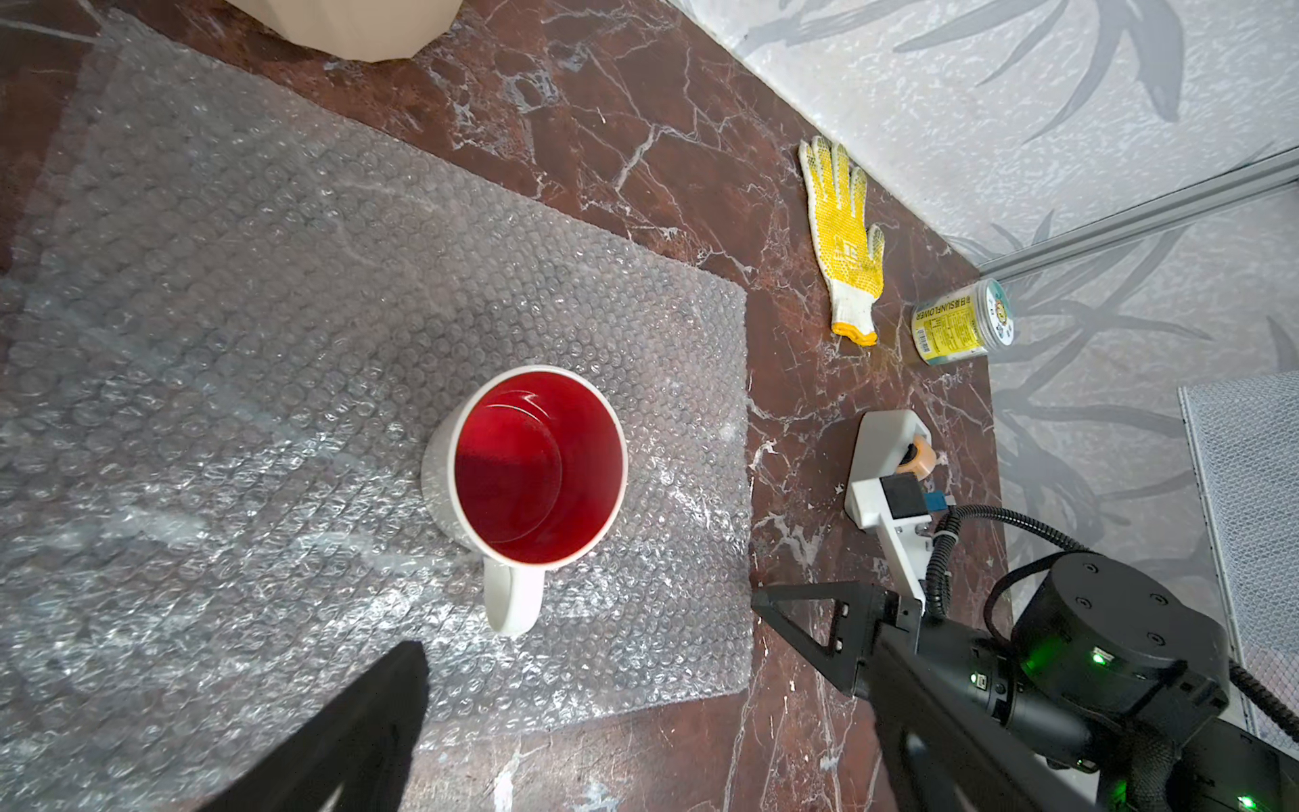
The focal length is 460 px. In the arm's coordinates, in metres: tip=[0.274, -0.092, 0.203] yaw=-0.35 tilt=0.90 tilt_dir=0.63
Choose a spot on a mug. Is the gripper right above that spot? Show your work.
Mug: pixel (525, 458)
Where the gripper would land: (444, 575)
Gap right in the picture: about 0.036 m
Gap up in the picture: about 0.061 m
Picture right, in the arm's axes = (cos(yaw), sin(yaw)) = (cos(-0.35), sin(-0.35)) = (0.939, -0.343)
Picture up, in the arm's axes = (-sin(yaw), cos(yaw)) = (0.343, 0.939)
Move = gap right * picture right + gap up * picture up = 0.036 * (0.939, -0.343) + 0.061 * (0.343, 0.939) = (0.055, 0.045) m
Target = tip + move = (0.274, -0.092) + (0.055, 0.045) = (0.329, -0.047) m
Distance to move = sqrt(0.055^2 + 0.045^2) = 0.071 m
Lined up (within 0.02 m)? 0.071 >= 0.02, so no
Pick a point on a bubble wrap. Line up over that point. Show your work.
Bubble wrap: pixel (272, 285)
Where the gripper would land: (444, 575)
Gap right in the picture: about -0.093 m
Gap up in the picture: about 0.132 m
Picture right, in the arm's axes = (cos(yaw), sin(yaw)) = (cos(-0.35), sin(-0.35)) = (0.939, -0.343)
Picture up, in the arm's axes = (-sin(yaw), cos(yaw)) = (0.343, 0.939)
Move = gap right * picture right + gap up * picture up = -0.093 * (0.939, -0.343) + 0.132 * (0.343, 0.939) = (-0.042, 0.156) m
Target = tip + move = (0.274, -0.092) + (-0.042, 0.156) = (0.232, 0.064) m
Distance to move = sqrt((-0.042)^2 + 0.156^2) = 0.162 m
Lined up already (within 0.02 m)? 0.162 >= 0.02, so no
